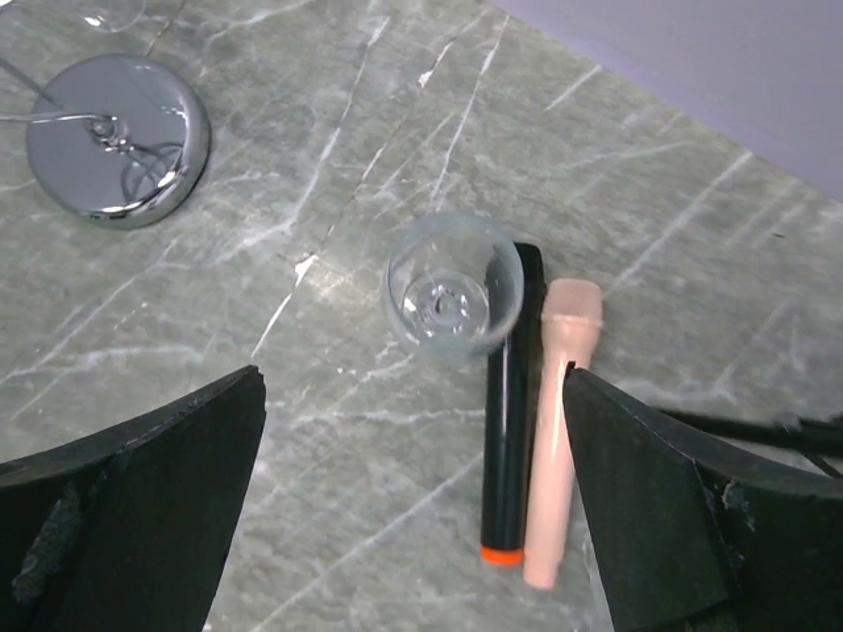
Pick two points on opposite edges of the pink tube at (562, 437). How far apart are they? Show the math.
Actual size ≈ 23.3 cm
Opposite edges: (551, 588), (574, 279)
Apparent size = √((574 − 551)² + (588 − 279)²) = 310 px
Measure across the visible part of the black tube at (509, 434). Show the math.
Actual size ≈ 24.1 cm
Opposite edges: (501, 564), (522, 243)
Apparent size = √((522 − 501)² + (564 − 243)²) = 322 px
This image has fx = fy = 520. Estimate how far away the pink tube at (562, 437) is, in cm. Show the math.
Distance from the camera = focal length × actual size / apparent size = 520 × 23.3 / 310 = 39.1 cm
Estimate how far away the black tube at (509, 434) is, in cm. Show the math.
Distance from the camera = focal length × actual size / apparent size = 520 × 24.1 / 322 = 38.9 cm
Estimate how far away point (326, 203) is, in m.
0.439
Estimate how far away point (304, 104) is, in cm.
44.7
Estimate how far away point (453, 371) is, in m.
0.426
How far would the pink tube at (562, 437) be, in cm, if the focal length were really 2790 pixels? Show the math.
Distance from the camera = focal length × actual size / apparent size = 2790 × 23.3 / 310 = 209.7 cm
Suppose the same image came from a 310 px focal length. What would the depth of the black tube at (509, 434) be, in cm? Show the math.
Distance from the camera = focal length × actual size / apparent size = 310 × 24.1 / 322 = 23.2 cm
